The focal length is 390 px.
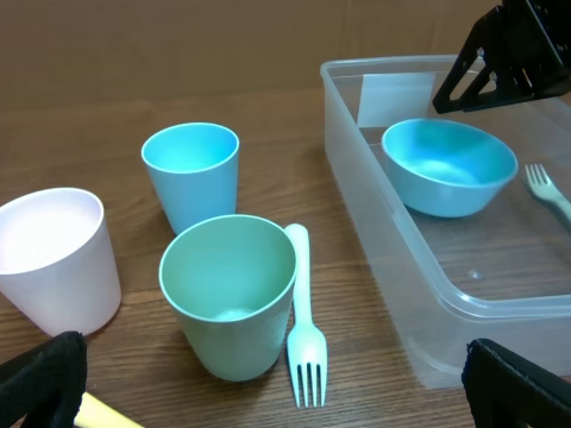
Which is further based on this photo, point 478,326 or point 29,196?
point 29,196

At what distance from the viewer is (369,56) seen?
1.966ft

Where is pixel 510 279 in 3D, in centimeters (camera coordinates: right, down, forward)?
(17.8, 5.2, 30.7)

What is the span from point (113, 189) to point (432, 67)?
1.184ft

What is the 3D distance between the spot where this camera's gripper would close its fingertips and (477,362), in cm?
4.8

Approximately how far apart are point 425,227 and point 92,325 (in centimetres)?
28.3

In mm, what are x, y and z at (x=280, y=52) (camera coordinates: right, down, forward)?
(-8, -238, 570)

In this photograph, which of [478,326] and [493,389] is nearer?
[493,389]

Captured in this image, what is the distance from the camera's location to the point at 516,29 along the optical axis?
27.0cm

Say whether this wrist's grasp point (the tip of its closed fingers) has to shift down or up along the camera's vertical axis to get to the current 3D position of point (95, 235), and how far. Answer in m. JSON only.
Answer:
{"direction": "up", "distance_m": 0.021}

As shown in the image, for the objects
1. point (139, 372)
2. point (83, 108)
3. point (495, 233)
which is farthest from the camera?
point (83, 108)

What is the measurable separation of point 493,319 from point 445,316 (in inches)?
0.82

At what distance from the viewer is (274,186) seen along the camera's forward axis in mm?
404

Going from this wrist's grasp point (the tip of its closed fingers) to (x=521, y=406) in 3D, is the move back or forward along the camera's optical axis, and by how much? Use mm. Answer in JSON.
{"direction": "back", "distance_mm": 21}

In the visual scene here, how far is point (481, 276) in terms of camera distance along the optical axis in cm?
31.0

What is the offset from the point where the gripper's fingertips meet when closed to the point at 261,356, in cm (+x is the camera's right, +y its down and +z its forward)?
(-1.1, 4.7, 12.4)

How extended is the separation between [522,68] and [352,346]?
234 mm

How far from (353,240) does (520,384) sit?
26.7 centimetres

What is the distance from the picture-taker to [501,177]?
1.143 feet

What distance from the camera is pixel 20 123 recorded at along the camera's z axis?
51.7cm

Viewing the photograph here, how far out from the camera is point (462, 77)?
0.319 m

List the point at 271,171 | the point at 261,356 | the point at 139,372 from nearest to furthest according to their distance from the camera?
the point at 261,356
the point at 139,372
the point at 271,171

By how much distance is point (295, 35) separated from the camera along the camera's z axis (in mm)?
558

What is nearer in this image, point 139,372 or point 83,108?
point 139,372

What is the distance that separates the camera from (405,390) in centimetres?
23.9

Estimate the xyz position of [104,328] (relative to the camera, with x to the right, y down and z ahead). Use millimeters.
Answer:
(-129, 82, 271)

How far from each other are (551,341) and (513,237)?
0.164 meters
